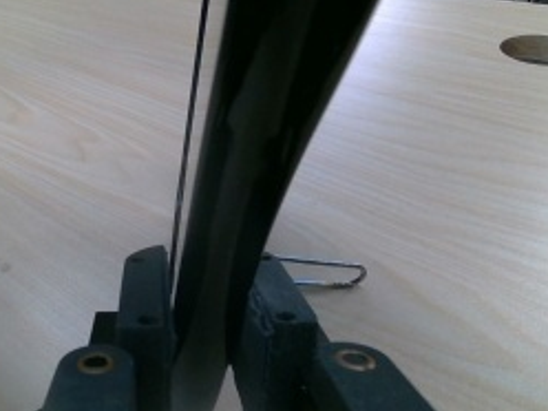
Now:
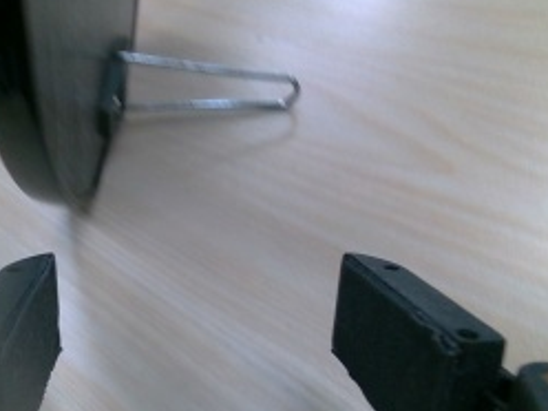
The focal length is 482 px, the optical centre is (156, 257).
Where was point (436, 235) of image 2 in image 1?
out of view
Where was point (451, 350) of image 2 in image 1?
on the gripper
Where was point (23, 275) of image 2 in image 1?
on the gripper
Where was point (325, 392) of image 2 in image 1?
out of view
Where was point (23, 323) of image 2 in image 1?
on the gripper
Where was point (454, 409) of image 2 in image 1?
on the gripper
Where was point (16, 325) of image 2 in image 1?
on the gripper
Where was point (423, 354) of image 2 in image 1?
on the gripper
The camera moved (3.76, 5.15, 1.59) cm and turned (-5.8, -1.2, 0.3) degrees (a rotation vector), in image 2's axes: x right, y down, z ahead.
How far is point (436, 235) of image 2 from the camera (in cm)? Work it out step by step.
Same point in image 1: out of view, so can't triangulate
Depth by eye ~ 14.8 cm
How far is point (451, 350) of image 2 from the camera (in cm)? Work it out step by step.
Same point in image 1: it moves with the camera, so can't triangulate
Depth by eye ~ 6.6 cm
